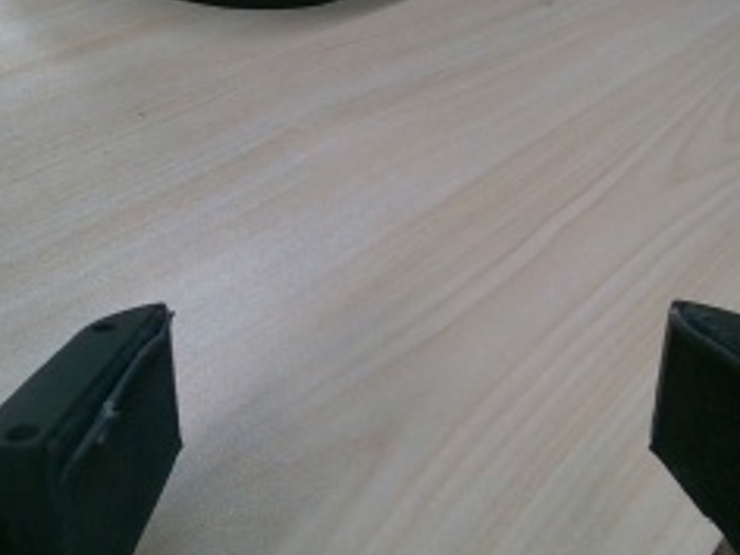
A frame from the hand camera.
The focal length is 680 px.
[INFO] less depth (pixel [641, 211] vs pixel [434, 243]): Pixel [434, 243]
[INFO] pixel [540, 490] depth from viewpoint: 15.3 centimeters
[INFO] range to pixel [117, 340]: 8.2 centimeters
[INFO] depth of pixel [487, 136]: 20.6 centimeters
